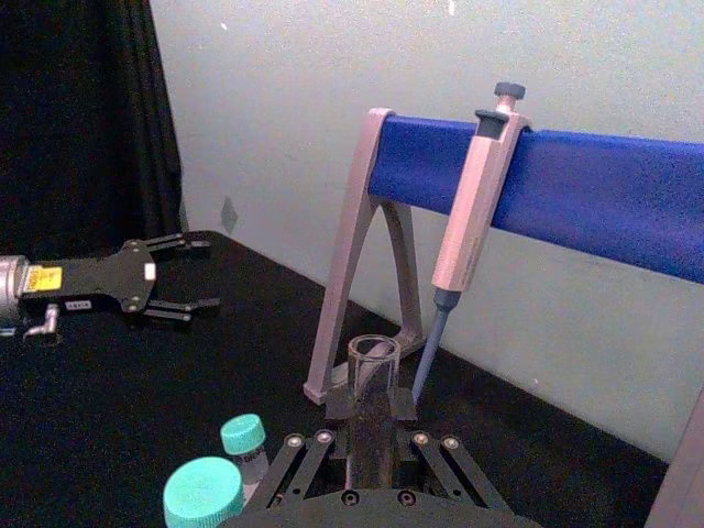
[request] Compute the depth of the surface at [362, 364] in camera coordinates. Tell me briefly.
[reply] 14.1 cm or so.
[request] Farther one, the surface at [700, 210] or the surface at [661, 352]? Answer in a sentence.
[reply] The surface at [661, 352] is deeper.
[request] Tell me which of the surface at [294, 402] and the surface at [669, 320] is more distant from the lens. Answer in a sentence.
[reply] The farther one is the surface at [294, 402].
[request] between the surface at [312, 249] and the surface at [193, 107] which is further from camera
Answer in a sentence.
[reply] The surface at [193, 107] is further.
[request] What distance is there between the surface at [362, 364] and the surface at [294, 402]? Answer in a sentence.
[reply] It's about 31.1 cm.
